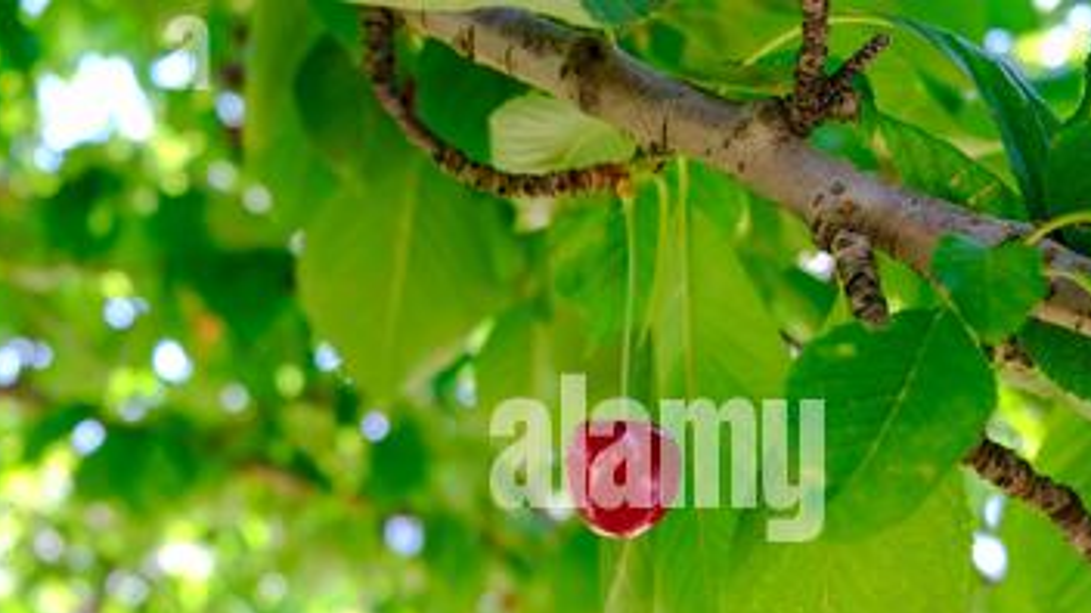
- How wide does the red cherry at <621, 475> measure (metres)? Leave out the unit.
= 0.023
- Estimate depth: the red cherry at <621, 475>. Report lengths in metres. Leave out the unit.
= 0.551
